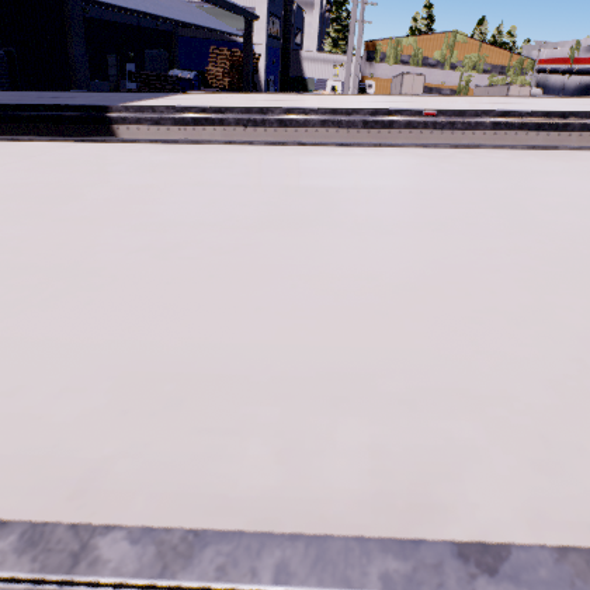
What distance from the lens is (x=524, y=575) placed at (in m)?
0.47

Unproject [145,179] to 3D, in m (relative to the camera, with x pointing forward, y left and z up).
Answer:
(2.10, 0.68, 0.55)

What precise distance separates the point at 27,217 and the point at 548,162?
2.46m

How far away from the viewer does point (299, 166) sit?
2294 millimetres

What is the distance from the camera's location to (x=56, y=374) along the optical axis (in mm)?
847

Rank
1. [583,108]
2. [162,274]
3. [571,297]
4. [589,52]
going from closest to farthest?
[571,297] < [162,274] < [583,108] < [589,52]

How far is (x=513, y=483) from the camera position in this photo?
0.59 meters

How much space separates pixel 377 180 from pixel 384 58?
2652 inches

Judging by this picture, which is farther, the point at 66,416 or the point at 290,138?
the point at 290,138

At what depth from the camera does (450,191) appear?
1807 millimetres

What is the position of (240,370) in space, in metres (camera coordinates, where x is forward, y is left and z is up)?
(0.83, 0.09, -0.13)

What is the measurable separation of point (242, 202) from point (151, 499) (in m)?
1.27

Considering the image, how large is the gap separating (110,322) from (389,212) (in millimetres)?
993

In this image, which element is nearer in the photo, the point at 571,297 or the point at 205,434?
the point at 205,434

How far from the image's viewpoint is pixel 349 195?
1.78 meters

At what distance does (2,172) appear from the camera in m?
2.28

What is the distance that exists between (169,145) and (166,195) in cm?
126

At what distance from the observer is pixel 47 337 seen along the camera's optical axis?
3.12ft

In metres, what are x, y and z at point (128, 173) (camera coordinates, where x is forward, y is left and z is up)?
(2.21, 0.80, 0.60)

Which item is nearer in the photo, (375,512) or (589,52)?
(375,512)

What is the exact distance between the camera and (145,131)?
5.30 m

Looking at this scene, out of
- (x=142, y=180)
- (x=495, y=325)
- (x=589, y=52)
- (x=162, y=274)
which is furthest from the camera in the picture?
(x=589, y=52)

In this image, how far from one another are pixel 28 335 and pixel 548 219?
1.52 m
